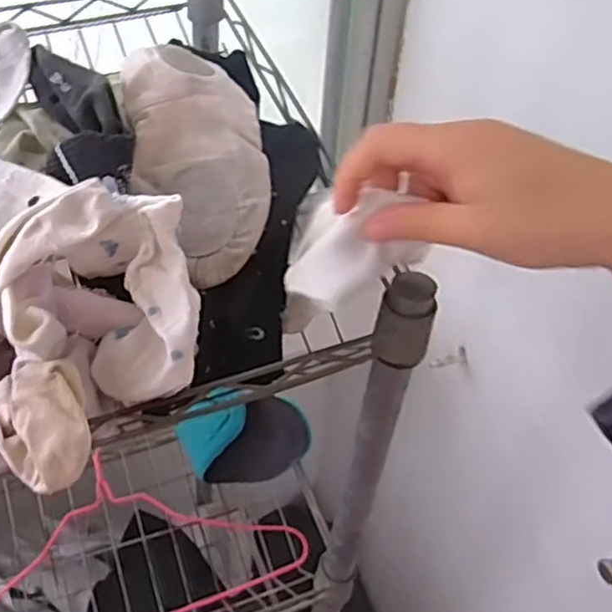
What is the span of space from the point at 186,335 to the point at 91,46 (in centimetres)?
30.9

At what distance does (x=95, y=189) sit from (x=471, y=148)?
7.39 inches

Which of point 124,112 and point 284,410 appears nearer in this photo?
point 124,112

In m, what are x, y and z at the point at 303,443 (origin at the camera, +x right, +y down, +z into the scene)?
(-0.010, 0.127, 0.679)

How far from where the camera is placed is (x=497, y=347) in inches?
33.19

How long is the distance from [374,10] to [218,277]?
20.86 inches

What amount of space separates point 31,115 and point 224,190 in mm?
157

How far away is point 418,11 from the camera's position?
797mm

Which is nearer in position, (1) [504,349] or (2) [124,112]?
(2) [124,112]

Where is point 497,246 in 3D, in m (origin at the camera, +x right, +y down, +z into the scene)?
(0.087, -0.031, 0.344)

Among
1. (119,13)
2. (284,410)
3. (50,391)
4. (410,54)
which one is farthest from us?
(410,54)

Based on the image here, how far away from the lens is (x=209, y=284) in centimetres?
43.4

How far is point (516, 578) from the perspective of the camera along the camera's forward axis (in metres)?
1.001

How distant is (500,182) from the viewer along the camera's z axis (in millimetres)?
335

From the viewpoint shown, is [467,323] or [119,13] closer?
[119,13]

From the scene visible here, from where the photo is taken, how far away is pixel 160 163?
45.7 centimetres

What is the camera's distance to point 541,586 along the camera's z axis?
0.967 meters

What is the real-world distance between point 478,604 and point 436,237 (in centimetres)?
87.1

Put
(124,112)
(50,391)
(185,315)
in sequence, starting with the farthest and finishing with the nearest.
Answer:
(124,112), (185,315), (50,391)

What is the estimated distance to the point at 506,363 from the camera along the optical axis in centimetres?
84.6

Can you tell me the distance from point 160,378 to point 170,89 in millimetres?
227

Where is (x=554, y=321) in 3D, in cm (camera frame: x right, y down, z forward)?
(23.1, 0.7, 72.7)

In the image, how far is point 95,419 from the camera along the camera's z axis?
36.5 cm
